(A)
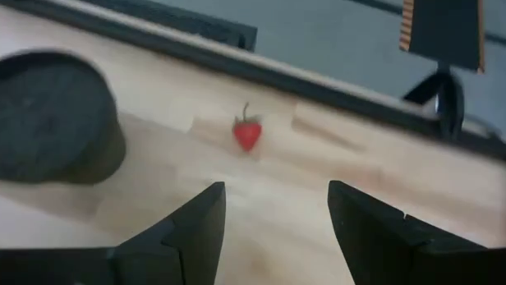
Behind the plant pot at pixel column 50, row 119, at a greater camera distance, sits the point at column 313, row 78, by 13.3 centimetres.
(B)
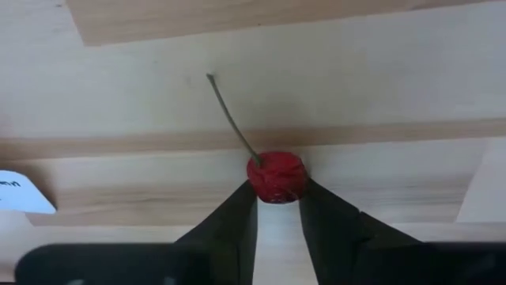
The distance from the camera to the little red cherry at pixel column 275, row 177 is 8.6 centimetres.
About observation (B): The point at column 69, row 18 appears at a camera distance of 7.9 centimetres.
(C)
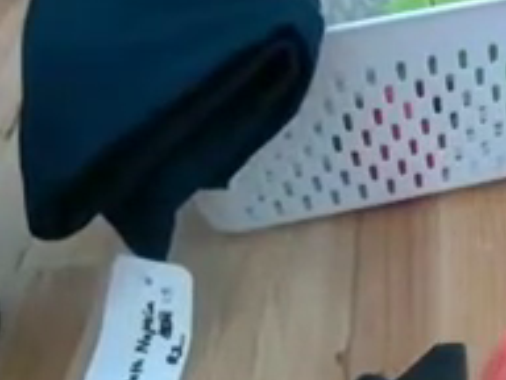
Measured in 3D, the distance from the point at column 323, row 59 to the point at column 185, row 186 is 6.2 centimetres.
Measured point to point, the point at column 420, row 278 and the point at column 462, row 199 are 4.6 centimetres apart.
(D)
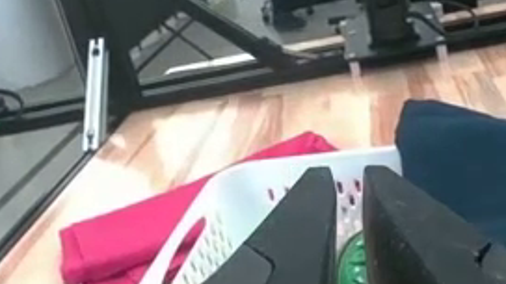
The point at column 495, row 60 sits 66.0 centimetres from the camera.
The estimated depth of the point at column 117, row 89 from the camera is 81.0 centimetres.
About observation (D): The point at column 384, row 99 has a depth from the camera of 64.6 centimetres.
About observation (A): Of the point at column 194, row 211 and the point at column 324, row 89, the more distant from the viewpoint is the point at column 324, row 89.
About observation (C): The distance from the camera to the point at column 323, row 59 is 29.2 centimetres.
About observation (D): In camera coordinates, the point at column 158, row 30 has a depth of 80.8 centimetres.
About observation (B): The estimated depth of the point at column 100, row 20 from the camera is 7.8 centimetres.
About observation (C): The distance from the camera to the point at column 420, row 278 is 31.2 centimetres.
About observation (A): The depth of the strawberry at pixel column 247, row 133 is 30.6 centimetres.
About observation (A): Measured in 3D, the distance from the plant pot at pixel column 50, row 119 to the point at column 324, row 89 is 29.6 centimetres.
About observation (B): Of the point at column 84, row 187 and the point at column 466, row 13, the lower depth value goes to the point at column 466, row 13.
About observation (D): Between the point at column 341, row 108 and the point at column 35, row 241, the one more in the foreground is the point at column 35, row 241.
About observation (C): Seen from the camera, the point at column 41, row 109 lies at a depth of 29.5 centimetres.
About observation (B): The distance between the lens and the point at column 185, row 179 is 10.0 centimetres.
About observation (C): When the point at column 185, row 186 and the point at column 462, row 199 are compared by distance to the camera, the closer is the point at column 185, row 186.
